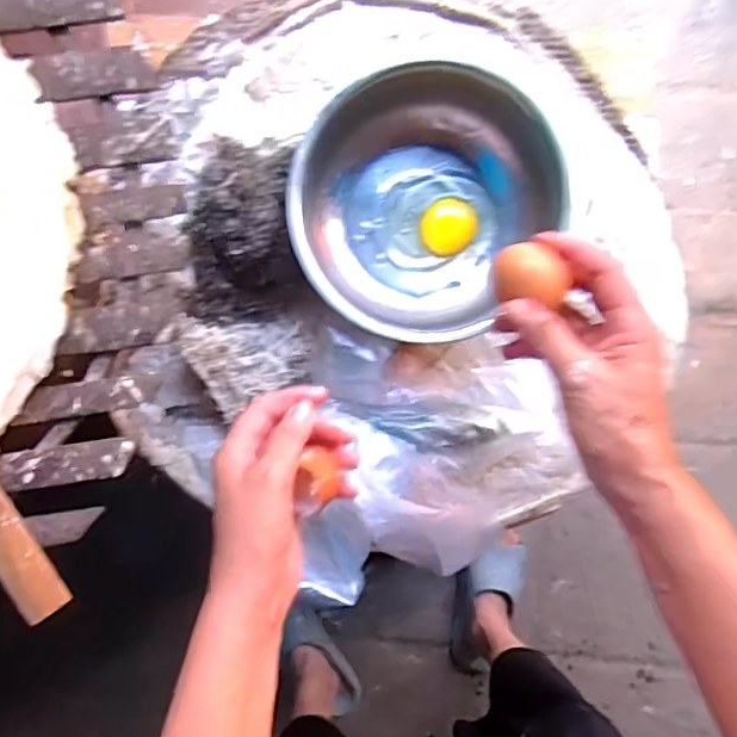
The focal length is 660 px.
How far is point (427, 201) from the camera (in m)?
0.462
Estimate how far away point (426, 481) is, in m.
0.462
